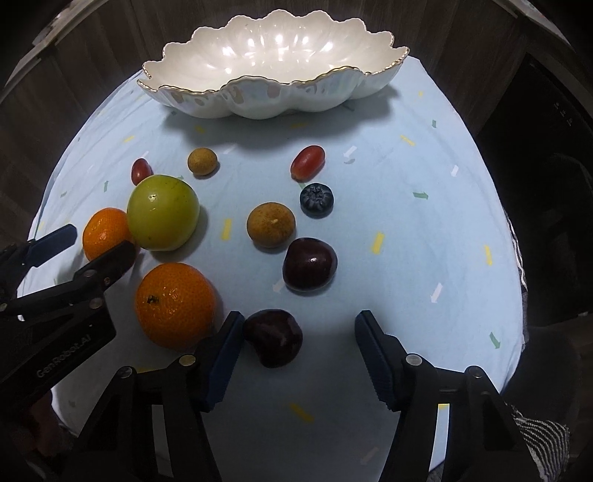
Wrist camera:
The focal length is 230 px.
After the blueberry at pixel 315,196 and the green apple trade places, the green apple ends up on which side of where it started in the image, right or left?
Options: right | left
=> right
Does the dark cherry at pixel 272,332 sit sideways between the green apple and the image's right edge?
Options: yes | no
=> yes
